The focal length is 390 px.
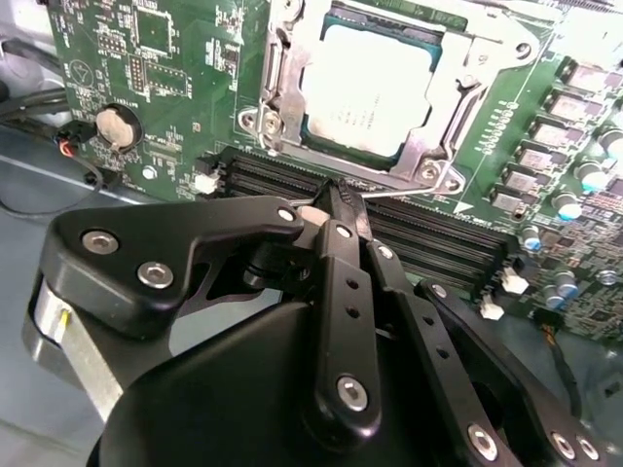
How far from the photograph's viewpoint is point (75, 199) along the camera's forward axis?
210 millimetres

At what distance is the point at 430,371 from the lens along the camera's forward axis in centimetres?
7.9

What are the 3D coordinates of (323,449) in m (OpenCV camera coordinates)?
(0.002, 0.035, 0.061)

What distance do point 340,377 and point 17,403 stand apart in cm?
12.8

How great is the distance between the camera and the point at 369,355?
0.245 feet

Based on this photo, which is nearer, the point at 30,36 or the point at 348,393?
the point at 348,393

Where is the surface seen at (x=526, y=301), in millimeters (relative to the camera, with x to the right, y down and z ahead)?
(111, 36, 197)

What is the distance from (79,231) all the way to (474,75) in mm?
132

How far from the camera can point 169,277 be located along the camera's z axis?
74 mm

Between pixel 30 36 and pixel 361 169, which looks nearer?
pixel 361 169

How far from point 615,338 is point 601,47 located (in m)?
0.15

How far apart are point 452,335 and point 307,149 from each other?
99 mm

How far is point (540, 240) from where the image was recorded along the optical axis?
0.561 feet

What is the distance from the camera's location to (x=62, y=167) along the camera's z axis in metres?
0.23

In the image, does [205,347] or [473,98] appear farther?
[473,98]

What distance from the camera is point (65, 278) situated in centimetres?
6.9

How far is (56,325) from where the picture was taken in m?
0.07
